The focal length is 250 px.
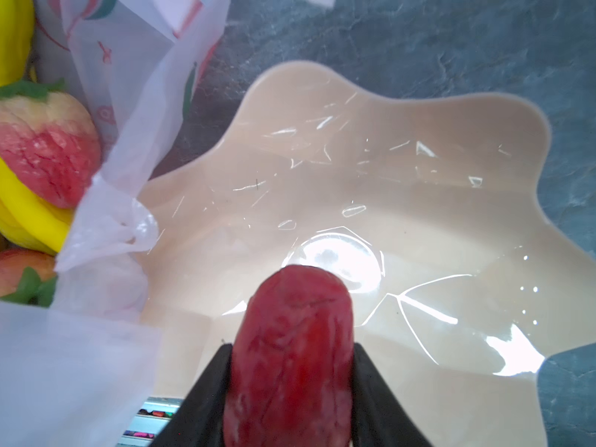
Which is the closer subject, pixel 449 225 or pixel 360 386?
pixel 360 386

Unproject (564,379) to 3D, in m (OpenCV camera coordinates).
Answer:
(0.213, 0.117, 0.213)

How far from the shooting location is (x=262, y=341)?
0.078m

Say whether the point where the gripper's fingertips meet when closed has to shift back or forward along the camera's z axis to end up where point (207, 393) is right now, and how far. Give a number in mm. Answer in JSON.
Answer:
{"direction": "back", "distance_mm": 27}

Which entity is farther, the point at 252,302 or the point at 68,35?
the point at 68,35

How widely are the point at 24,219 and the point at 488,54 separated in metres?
0.317

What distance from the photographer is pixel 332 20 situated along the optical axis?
0.153 metres

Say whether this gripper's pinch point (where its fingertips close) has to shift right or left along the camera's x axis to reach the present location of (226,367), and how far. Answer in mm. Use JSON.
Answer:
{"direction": "left", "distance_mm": 19}

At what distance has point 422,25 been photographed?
0.151 metres

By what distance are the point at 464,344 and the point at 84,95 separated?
0.305m

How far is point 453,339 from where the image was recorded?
0.174 metres

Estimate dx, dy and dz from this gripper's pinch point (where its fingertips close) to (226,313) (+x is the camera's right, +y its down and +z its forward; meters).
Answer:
(-0.049, 0.015, 0.092)

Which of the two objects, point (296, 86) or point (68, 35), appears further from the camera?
point (68, 35)

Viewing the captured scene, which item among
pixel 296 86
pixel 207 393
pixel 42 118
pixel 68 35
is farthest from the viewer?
pixel 68 35

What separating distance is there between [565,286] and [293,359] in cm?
14.1

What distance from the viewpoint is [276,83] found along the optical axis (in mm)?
101

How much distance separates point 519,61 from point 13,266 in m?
0.353

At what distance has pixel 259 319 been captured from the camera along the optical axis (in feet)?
0.264

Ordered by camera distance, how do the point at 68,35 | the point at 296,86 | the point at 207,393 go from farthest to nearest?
1. the point at 68,35
2. the point at 296,86
3. the point at 207,393

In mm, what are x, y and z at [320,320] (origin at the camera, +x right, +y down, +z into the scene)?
(7, 29, 80)

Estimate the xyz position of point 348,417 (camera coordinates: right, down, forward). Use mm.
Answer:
(15, 56, 80)

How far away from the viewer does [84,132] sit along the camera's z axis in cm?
15.3

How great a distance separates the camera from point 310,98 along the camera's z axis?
10.8cm

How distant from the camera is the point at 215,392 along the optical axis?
0.070 m

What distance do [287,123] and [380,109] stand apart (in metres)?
0.043

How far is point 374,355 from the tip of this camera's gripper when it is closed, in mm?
129

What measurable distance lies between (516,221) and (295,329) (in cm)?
12.5
